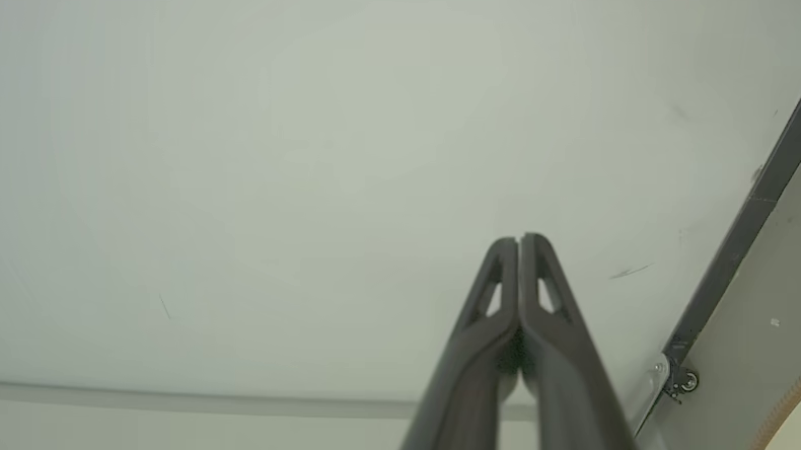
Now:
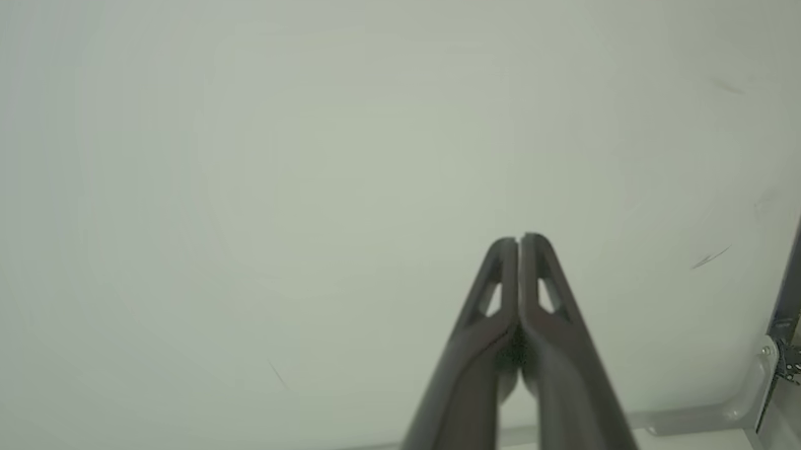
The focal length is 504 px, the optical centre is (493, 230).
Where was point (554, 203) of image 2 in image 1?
[497, 188]
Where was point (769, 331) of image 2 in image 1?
[664, 350]
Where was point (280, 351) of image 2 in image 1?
[175, 281]
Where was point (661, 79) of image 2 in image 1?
[626, 92]
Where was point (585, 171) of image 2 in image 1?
[534, 164]
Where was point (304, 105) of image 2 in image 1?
[260, 25]
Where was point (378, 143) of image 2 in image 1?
[332, 85]
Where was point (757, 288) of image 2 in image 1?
[664, 309]
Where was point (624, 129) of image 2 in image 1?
[580, 131]
